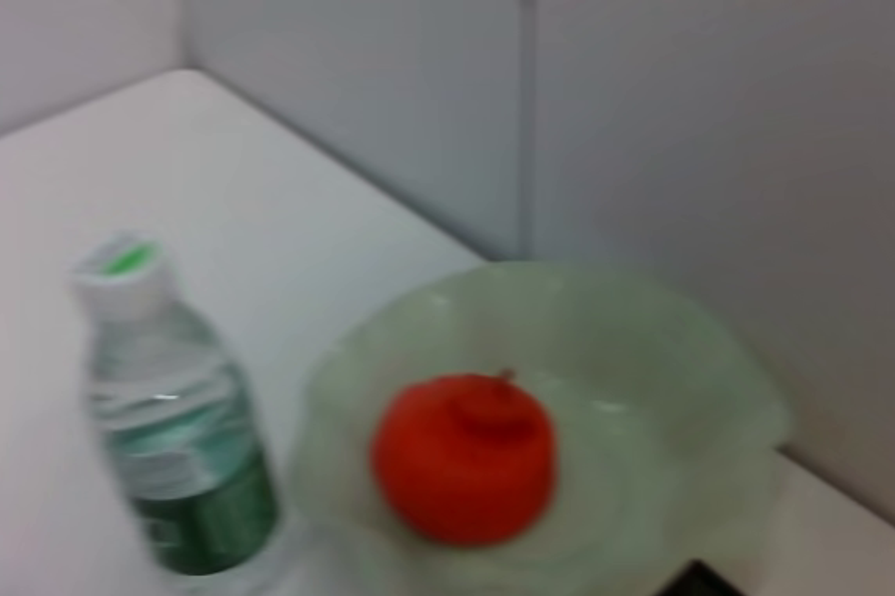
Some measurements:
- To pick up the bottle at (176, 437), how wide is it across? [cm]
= 5.8
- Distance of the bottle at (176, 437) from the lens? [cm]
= 35.0
